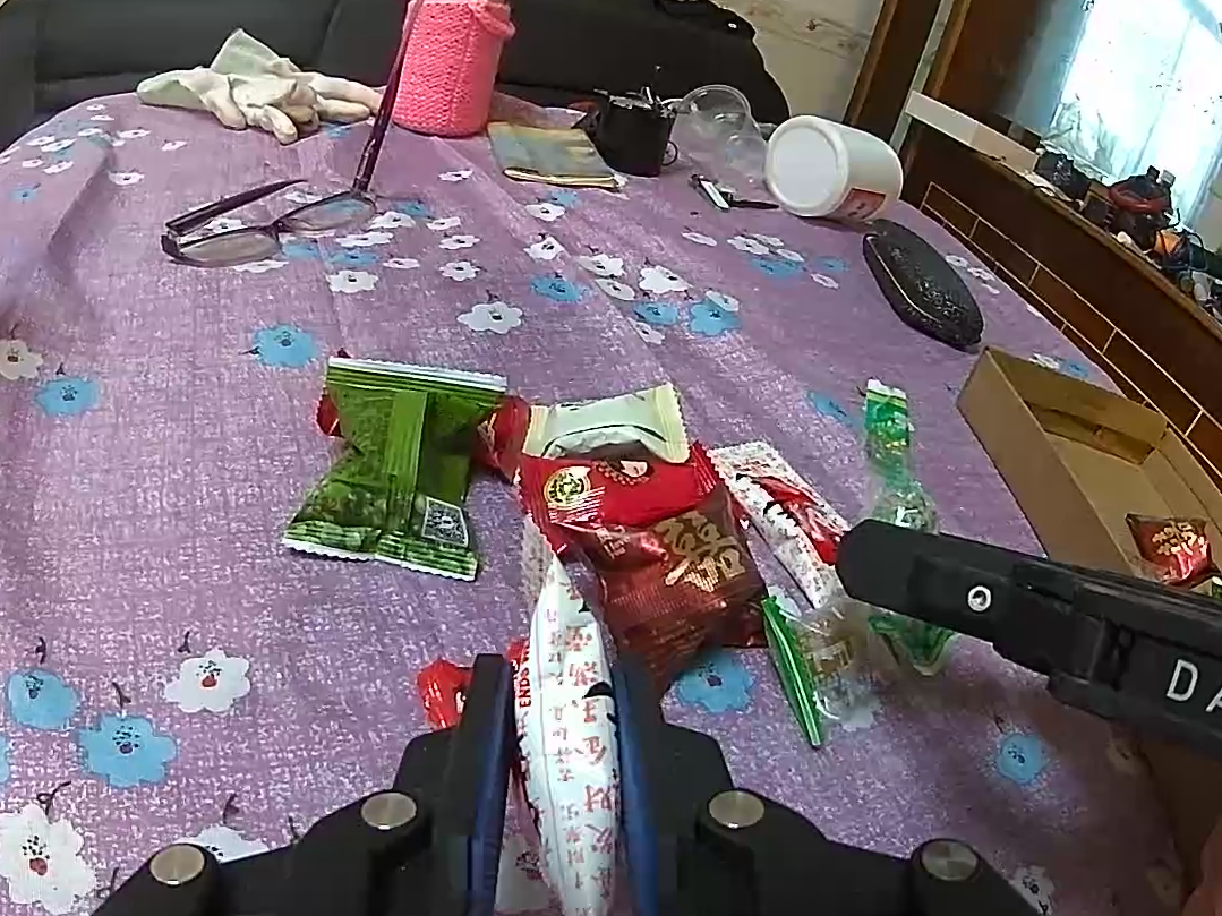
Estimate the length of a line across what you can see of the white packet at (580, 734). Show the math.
True size ≈ 1.5 cm
Edge pixels: (520, 738), (615, 732)
Apparent size = √((615 − 520)² + (738 − 732)²) = 95 px
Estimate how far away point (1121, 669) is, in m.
0.077
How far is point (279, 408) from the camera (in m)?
0.220
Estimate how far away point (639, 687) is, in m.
0.107
